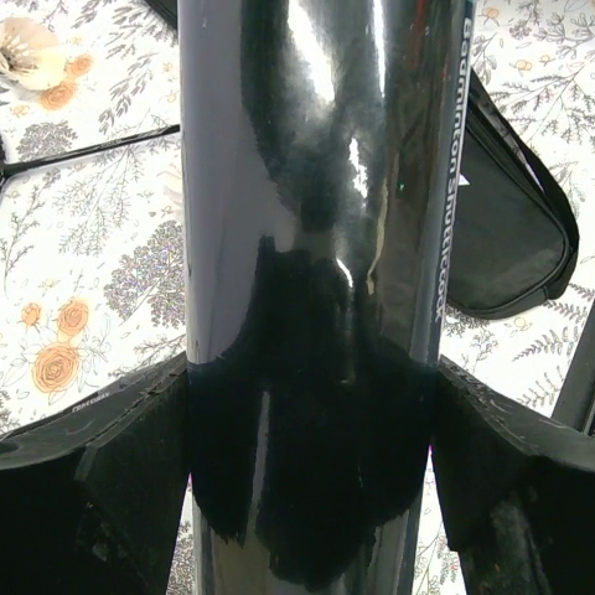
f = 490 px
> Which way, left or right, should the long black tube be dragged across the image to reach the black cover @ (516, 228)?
Right
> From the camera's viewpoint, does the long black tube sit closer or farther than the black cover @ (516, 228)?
Closer
